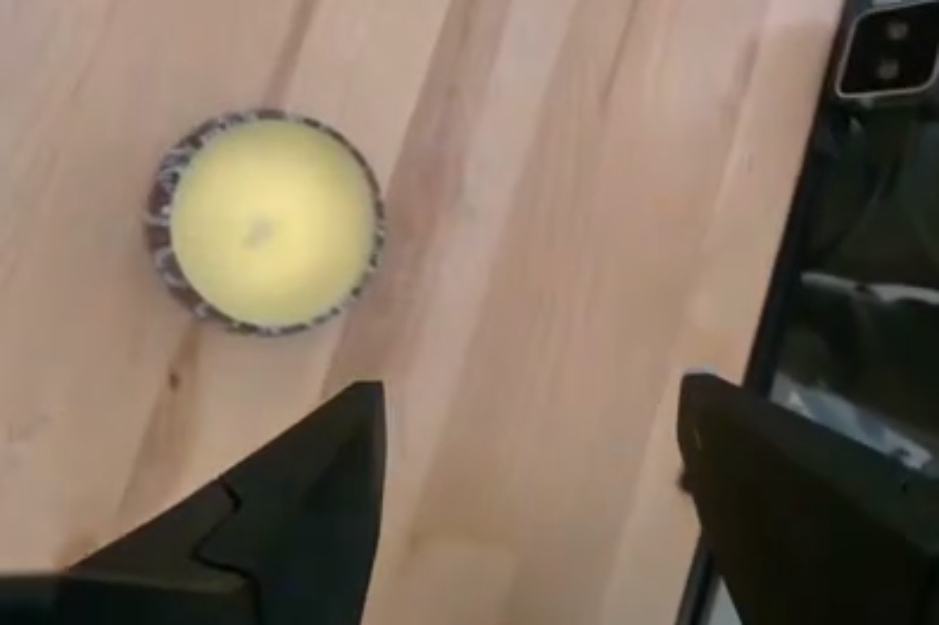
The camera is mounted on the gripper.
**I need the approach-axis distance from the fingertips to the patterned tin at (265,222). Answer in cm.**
10.3

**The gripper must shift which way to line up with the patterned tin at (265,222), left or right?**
left

